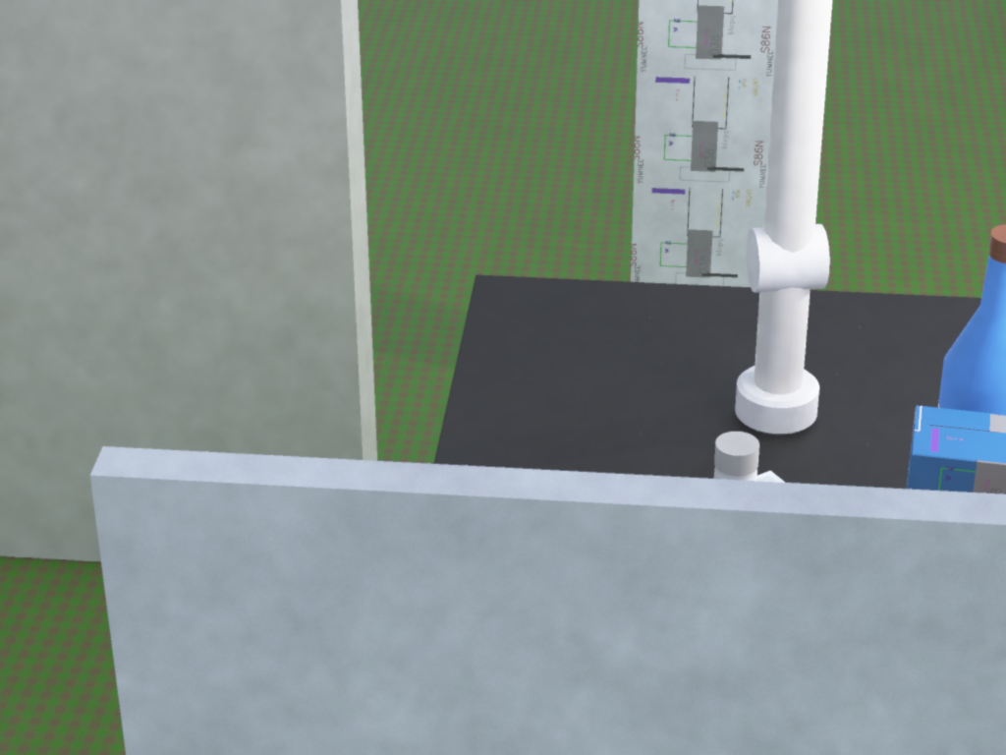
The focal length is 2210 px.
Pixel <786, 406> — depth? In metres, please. 1.93 m
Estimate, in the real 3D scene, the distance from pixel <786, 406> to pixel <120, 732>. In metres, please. 1.05 m
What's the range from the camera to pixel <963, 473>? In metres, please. 1.57 m
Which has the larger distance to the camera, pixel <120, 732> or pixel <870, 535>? pixel <120, 732>
